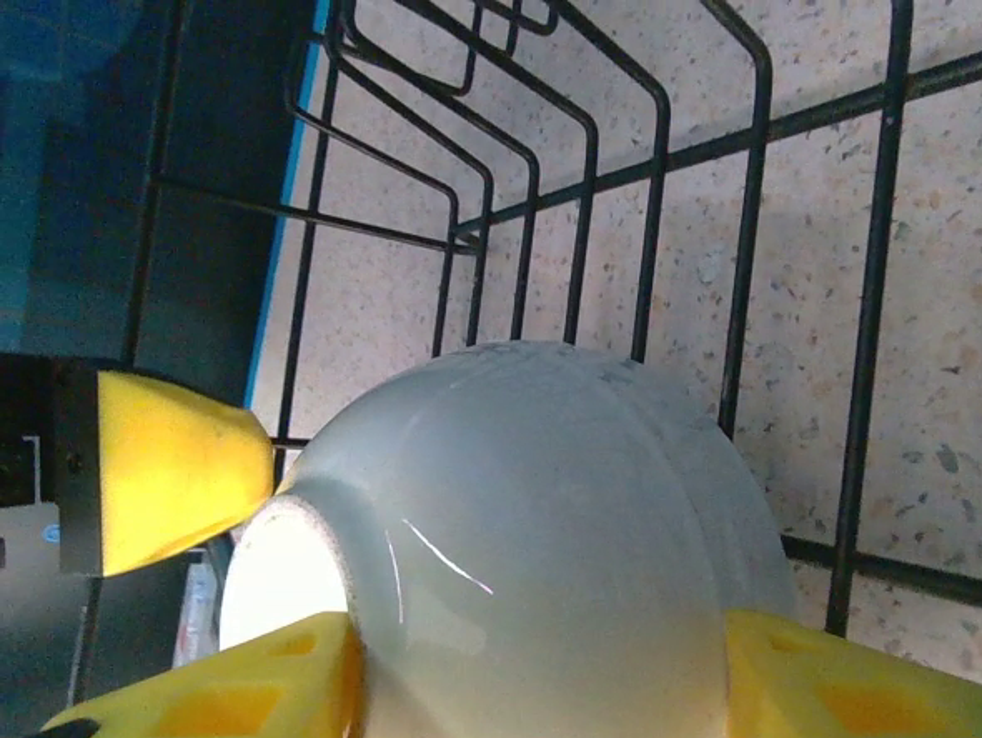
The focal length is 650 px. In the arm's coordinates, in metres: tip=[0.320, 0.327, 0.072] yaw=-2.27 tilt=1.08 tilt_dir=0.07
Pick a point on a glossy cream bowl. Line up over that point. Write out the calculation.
Glossy cream bowl: pixel (535, 525)
Going straight down, the gripper lands at: (544, 648)
Offset right in the image ≈ 0.008 m
Offset up in the image ≈ 0.017 m
Image right, in the arm's axes = (cos(yaw), sin(yaw)) = (cos(-2.27), sin(-2.27)) = (-0.644, -0.765)
Image up, in the arm's axes = (-sin(yaw), cos(yaw)) = (0.765, -0.644)
Move = offset right * image right + offset up * image up = 0.008 * (-0.644, -0.765) + 0.017 * (0.765, -0.644) = (0.008, -0.017) m
Goal = tip + move = (0.320, 0.327) + (0.008, -0.017) = (0.328, 0.310) m
Length of the move = sqrt(0.008^2 + (-0.017)^2) = 0.019 m
Already lined up (within 0.02 m)? 0.019 < 0.02, so yes
